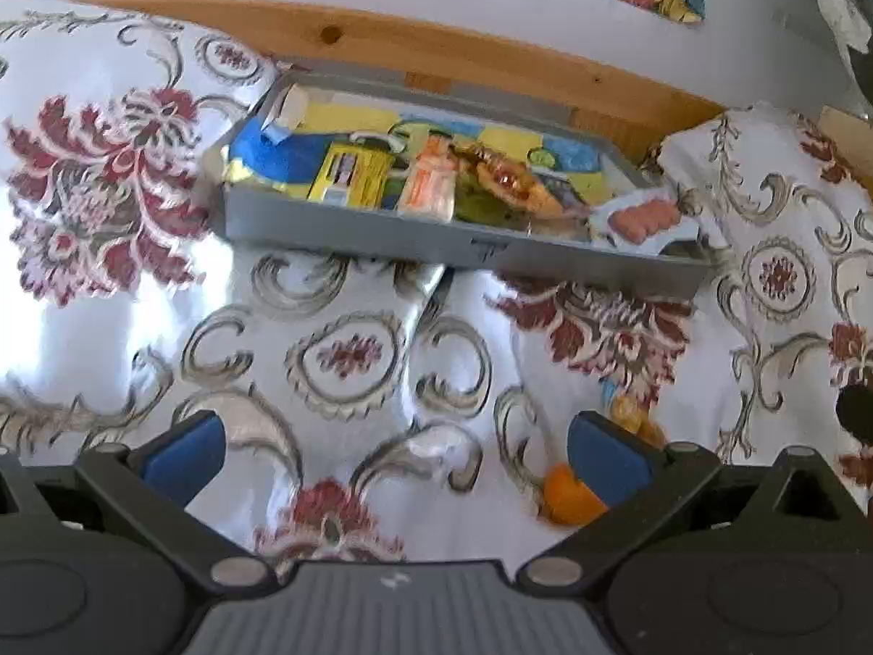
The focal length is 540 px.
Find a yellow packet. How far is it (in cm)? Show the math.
Position in the image: (354, 172)
Endpoints: (320, 169), (384, 183)
Size in the image = √((384 − 320)² + (183 − 169)²) = 66 px
Real size ≈ 4.9 cm
Depth = focal length × real size ÷ size in the image = 540 × 4.9 ÷ 66 = 40.1 cm
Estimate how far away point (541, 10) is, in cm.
54.9
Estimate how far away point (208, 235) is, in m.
0.329
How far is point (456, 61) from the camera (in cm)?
51.5
